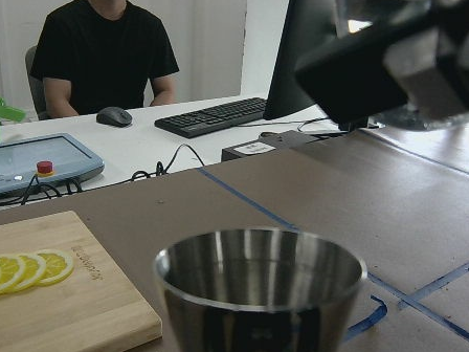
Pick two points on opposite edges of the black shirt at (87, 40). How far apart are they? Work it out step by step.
True size ≈ 40.1 cm
Edges: (53, 12), (145, 87)
Size in pixels = sqrt((145 - 53)^2 + (87 - 12)^2) = 119 px
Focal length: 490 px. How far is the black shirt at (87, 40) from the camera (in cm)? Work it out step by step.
Depth = focal length * true size / size in pixels = 490 * 40.1 / 119 = 165.1 cm
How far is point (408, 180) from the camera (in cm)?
79.3
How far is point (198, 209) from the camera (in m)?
0.664
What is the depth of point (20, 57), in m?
2.411
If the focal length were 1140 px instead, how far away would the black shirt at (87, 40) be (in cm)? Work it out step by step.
Depth = focal length * true size / size in pixels = 1140 * 40.1 / 119 = 384.2 cm
